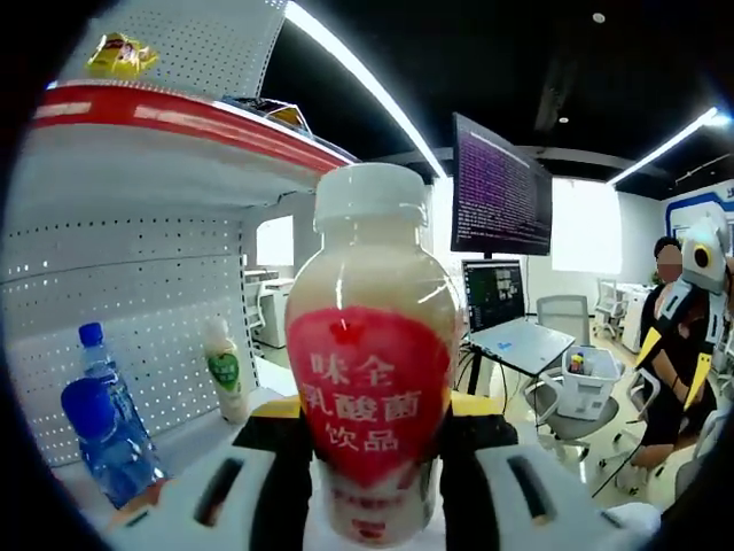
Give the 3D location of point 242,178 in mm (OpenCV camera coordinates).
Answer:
(-147, -112, 222)

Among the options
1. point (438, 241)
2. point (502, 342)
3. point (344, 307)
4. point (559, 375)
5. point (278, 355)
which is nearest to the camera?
point (344, 307)

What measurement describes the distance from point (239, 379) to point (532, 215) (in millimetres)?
931

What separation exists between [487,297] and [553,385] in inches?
21.98

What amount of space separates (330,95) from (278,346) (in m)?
3.17

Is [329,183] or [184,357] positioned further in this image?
[184,357]

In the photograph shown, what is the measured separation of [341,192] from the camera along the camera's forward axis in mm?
69

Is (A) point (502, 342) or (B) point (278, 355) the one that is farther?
(B) point (278, 355)

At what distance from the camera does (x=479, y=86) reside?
1918 mm

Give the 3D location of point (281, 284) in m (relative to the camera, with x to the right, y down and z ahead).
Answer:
(-1.284, 0.066, 3.162)

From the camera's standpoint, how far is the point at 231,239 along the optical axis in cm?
40.0

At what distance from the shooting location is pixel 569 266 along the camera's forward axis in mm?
3269

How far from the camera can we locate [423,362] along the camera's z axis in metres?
0.06

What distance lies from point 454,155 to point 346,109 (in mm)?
2924

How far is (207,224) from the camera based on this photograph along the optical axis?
34.9 centimetres

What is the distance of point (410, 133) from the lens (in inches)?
93.68

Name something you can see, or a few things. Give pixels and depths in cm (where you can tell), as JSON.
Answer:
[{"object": "blue water bottle", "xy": [101, 431]}, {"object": "small green-label bottle", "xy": [226, 370], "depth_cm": 29.6}, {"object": "milk drink bottle", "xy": [369, 379], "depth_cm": 5.9}, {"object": "pegboard back wall", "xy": [138, 299]}]

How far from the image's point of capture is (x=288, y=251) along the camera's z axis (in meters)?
4.87
